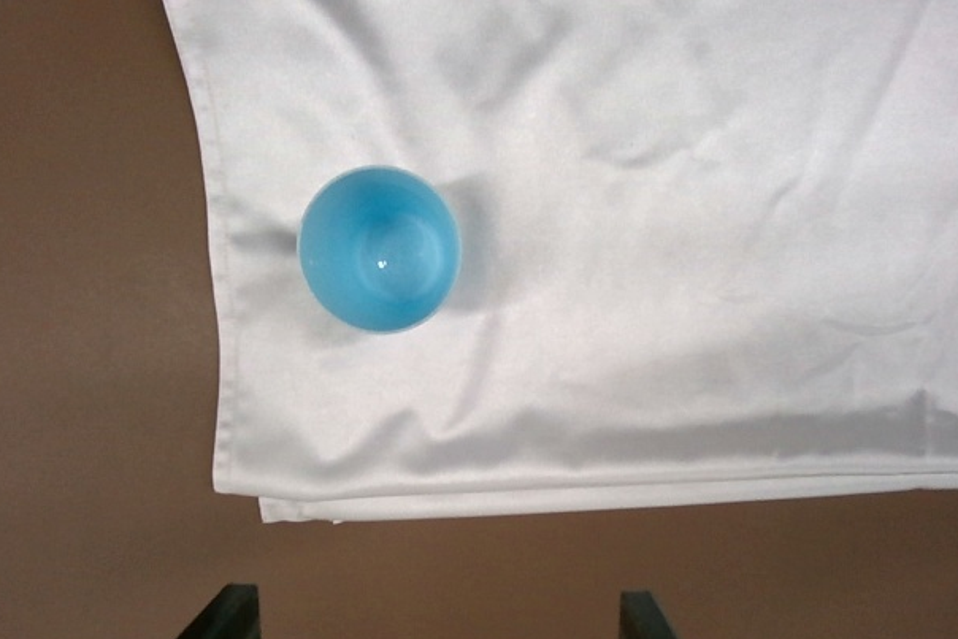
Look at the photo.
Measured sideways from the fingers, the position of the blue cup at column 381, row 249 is 47 millimeters to the left.
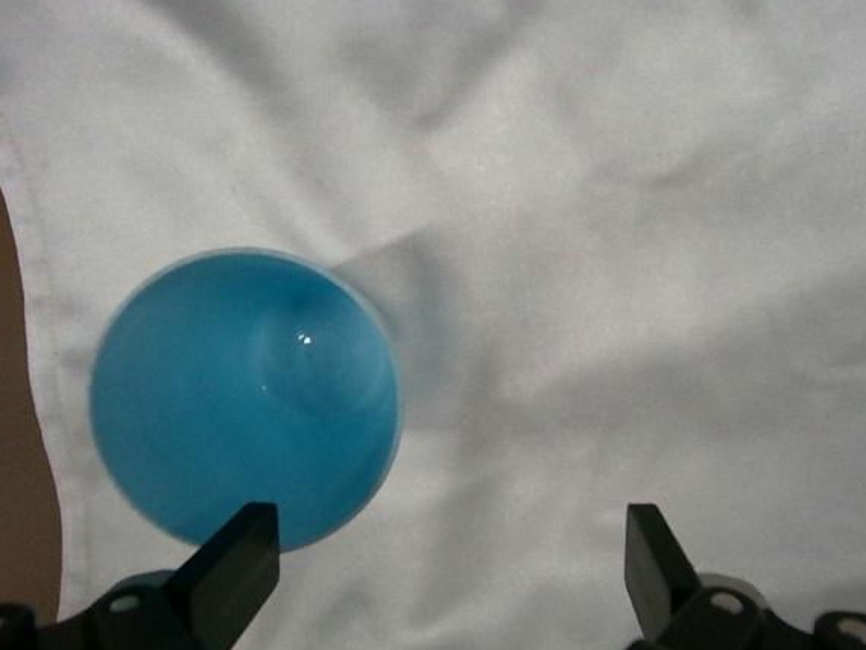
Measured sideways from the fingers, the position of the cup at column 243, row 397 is 78 millimeters to the left.
